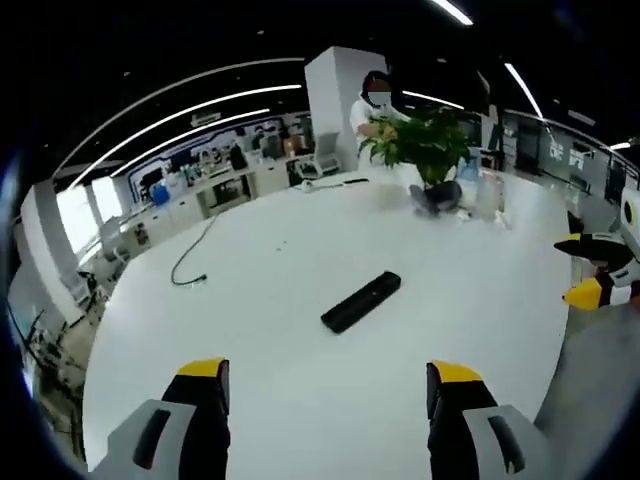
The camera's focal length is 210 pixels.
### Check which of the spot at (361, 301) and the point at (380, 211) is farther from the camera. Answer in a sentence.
Of the spot at (361, 301) and the point at (380, 211), the more distant from the viewpoint is the point at (380, 211).

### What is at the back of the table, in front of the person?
A leafy green plant

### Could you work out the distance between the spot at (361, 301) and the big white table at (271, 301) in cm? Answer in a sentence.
Measured point to point, the spot at (361, 301) and the big white table at (271, 301) are 16.2 centimeters apart.

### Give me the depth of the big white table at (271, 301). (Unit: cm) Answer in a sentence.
In this image, the depth of the big white table at (271, 301) is roughly 36.7 centimeters.

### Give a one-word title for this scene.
Office

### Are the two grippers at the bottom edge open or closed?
Can't tell for certain

